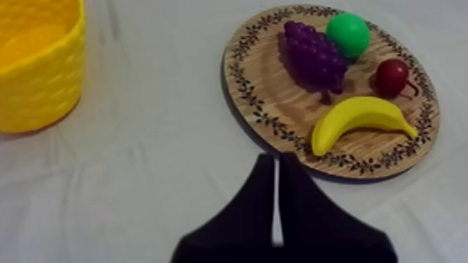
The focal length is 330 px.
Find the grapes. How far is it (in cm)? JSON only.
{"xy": [315, 56], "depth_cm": 41.7}
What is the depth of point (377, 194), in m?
0.356
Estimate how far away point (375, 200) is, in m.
0.350
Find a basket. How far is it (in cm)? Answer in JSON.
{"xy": [30, 41], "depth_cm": 39.0}
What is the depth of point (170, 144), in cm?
35.4
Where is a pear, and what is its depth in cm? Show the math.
Pixel: (349, 33)
Opposite edges: (335, 16), (364, 51)
Size in the image = sqrt((364 - 335)^2 + (51 - 16)^2) = 45 px
Physical size: about 6.8 cm
Distance from the camera = focal length * physical size / size in the image = 330 * 6.8 / 45 = 49.9 cm
